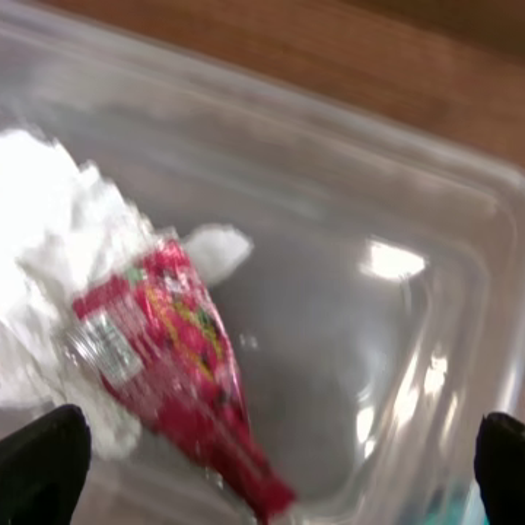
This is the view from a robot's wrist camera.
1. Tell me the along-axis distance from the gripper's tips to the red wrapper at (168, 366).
9.8 cm
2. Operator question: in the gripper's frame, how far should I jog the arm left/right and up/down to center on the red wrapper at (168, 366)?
left 5.1 cm, down 6.1 cm
